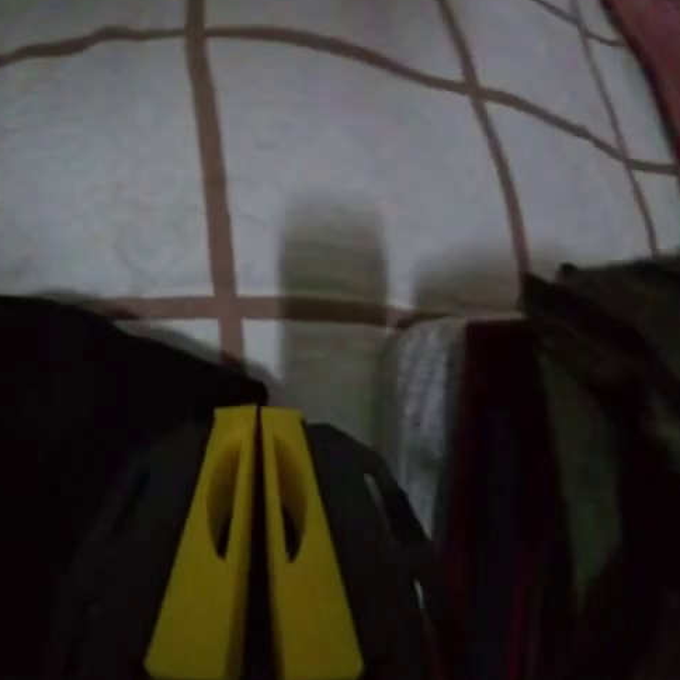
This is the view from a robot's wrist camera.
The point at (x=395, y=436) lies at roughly 20.2cm from the camera.
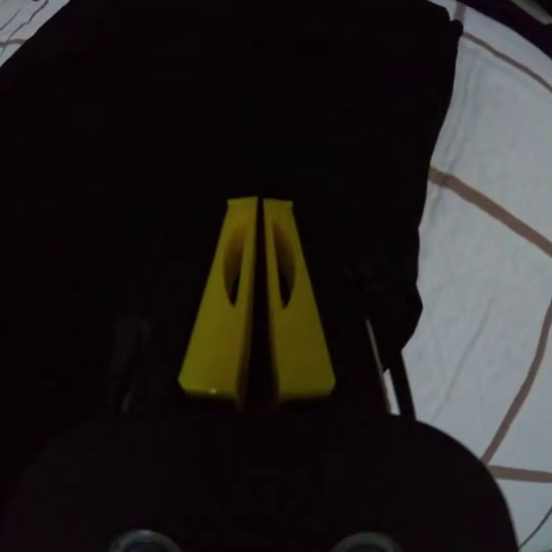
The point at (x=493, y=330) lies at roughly 14.8cm from the camera.
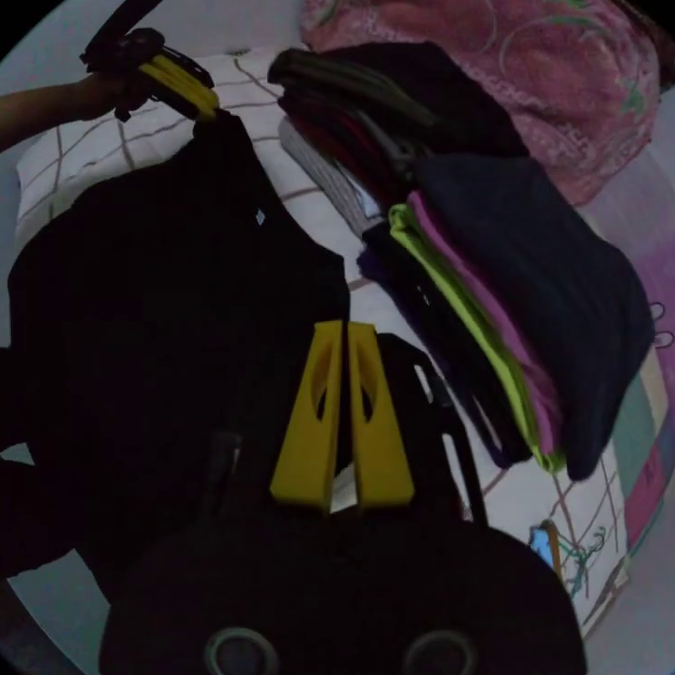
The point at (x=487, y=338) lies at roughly 21.1cm from the camera.
